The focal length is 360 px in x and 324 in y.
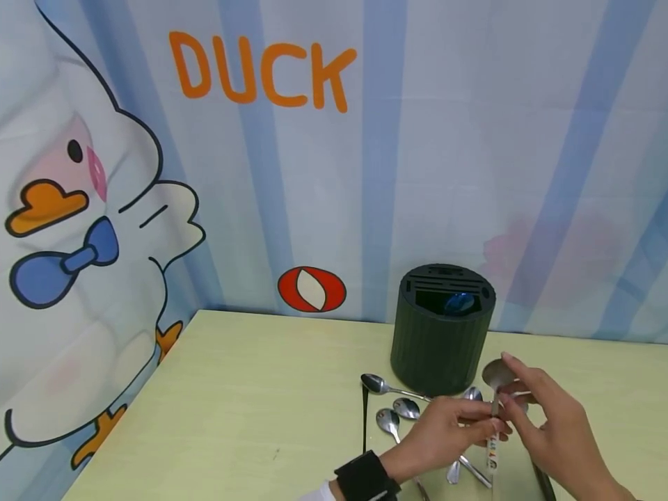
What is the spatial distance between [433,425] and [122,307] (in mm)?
483

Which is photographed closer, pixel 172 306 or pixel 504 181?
pixel 504 181

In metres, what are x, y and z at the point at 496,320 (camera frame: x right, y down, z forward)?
(0.340, 0.161, 0.729)

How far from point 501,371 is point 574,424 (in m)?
0.086

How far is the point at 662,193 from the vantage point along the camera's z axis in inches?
20.43

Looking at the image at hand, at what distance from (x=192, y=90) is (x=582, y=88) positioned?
0.540 metres

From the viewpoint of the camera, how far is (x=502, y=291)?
0.670 meters

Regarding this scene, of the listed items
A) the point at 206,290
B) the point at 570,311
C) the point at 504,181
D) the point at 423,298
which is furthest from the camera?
the point at 206,290

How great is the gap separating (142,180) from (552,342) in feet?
2.714

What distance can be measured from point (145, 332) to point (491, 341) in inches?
25.69

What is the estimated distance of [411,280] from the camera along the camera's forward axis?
1.888ft

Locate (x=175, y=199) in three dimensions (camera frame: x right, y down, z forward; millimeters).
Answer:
(-284, -102, 672)

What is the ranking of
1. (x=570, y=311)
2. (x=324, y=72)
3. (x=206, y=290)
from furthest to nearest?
(x=206, y=290) → (x=570, y=311) → (x=324, y=72)

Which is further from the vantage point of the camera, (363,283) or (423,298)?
(363,283)

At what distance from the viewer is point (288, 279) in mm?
735

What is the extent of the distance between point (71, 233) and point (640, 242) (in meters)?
0.841

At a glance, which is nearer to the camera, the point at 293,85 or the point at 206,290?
the point at 293,85

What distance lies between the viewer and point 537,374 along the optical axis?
37.1cm

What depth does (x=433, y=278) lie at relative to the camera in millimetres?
573

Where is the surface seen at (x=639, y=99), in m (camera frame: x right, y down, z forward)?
(0.405, -0.222, 0.450)

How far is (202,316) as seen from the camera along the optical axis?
79.3 centimetres

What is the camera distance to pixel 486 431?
0.411 meters

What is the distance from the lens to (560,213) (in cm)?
55.5
